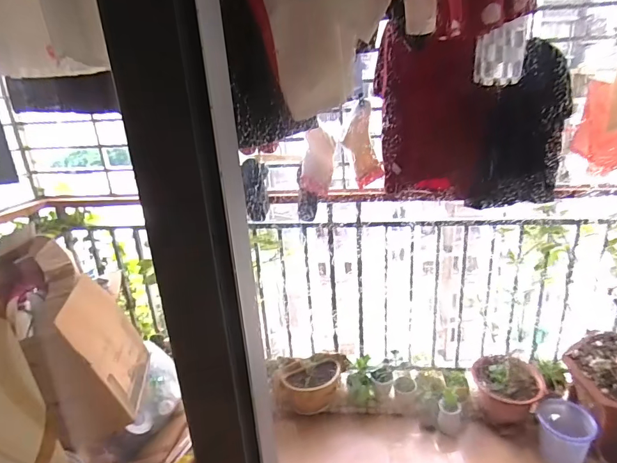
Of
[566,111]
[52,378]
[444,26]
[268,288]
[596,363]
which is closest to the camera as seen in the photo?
[444,26]

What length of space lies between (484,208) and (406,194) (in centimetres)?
37.9

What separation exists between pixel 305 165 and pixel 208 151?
1.485m

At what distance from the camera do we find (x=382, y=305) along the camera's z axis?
2.052 meters

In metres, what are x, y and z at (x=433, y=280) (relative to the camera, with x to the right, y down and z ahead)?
(0.638, 0.247, 1.977)

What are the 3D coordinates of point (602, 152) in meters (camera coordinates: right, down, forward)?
(1.178, -0.317, 1.510)

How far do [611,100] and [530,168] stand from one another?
0.403 metres

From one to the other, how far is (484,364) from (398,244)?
2.381 ft

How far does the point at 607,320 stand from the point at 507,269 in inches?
22.62

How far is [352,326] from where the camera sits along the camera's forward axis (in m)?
2.061

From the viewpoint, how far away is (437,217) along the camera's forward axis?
189.8 centimetres

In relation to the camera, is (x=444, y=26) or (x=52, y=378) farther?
(x=52, y=378)

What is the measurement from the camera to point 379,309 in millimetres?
2073

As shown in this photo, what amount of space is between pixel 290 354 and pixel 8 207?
4.939 feet

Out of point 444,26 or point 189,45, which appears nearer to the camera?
point 189,45

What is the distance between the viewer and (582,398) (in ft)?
5.367

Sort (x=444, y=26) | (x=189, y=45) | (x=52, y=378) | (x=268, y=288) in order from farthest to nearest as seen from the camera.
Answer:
1. (x=268, y=288)
2. (x=52, y=378)
3. (x=444, y=26)
4. (x=189, y=45)

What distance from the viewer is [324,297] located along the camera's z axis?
2049 mm

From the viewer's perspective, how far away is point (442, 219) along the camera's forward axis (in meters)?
1.953

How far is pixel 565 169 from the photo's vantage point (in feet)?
5.359

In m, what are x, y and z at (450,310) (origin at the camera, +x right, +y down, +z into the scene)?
(0.720, 0.398, 1.963)

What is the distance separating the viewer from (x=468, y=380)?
1919mm
